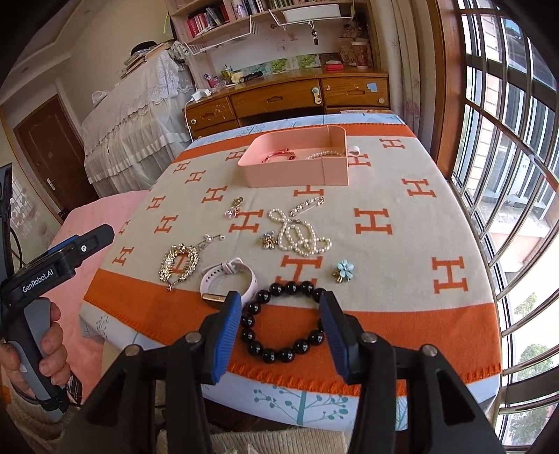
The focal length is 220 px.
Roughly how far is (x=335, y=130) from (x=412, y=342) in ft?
1.193

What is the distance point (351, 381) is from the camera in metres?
0.063

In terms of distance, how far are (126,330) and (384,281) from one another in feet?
1.119

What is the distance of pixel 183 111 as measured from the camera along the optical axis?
41.00 inches

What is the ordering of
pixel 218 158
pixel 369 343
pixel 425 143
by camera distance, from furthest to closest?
1. pixel 425 143
2. pixel 218 158
3. pixel 369 343

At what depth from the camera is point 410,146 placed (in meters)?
0.345

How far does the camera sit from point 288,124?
536mm

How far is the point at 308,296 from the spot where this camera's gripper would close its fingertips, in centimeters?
9.0

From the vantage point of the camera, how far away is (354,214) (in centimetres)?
26.8

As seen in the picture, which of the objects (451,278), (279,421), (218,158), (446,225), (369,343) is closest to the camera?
(369,343)

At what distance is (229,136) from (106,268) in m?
0.497

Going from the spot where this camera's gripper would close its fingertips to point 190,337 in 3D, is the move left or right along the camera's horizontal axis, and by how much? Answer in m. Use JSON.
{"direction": "left", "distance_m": 0.037}

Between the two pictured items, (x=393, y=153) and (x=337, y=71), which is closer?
(x=393, y=153)

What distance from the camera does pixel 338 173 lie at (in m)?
0.295

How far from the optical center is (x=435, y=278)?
0.183 metres

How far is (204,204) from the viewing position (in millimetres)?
367

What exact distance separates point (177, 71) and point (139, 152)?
0.658m

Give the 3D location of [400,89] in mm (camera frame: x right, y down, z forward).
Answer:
(575, -726, 711)

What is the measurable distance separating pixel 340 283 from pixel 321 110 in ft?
3.413

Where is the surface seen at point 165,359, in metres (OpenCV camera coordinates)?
(-0.045, 0.046, 0.065)

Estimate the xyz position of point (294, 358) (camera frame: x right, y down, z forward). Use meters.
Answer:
(0.013, 0.107, 0.174)

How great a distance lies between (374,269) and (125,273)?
392 mm

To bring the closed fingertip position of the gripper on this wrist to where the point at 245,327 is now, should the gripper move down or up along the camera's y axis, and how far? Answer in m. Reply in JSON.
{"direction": "down", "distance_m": 0.049}

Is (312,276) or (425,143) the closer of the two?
(312,276)

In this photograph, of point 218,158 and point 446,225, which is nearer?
point 446,225

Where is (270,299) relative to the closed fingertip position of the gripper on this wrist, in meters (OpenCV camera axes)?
(-0.011, 0.025, 0.091)

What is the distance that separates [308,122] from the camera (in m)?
0.517
